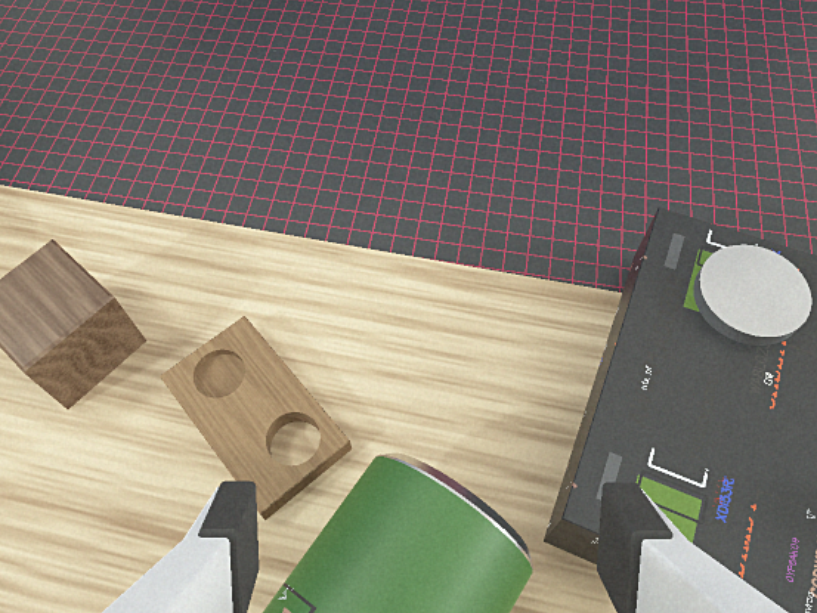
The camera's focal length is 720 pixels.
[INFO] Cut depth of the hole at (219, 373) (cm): 0.6
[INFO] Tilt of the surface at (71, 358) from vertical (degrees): 0
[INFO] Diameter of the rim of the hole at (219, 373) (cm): 2.5
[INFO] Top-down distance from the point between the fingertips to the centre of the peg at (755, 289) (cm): 19.1
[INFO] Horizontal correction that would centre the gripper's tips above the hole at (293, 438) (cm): 9.0
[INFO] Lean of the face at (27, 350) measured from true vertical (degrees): 89
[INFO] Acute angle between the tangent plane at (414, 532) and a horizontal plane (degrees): 6
